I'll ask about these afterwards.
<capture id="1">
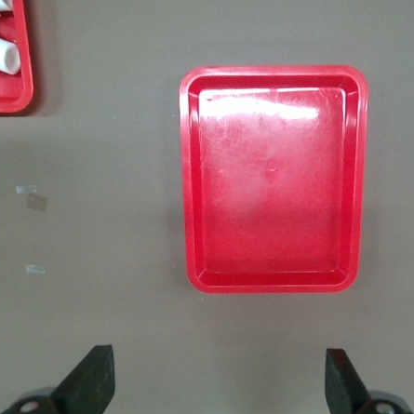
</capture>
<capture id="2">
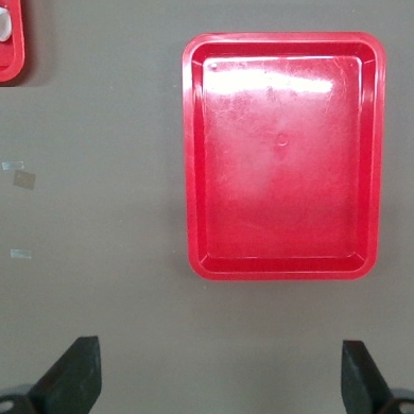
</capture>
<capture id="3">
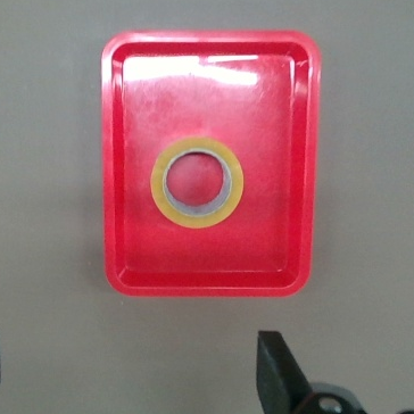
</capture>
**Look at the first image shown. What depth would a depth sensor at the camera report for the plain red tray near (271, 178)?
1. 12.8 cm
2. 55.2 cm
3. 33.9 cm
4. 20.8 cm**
2.

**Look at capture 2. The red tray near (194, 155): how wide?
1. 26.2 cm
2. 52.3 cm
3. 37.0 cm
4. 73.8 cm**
1.

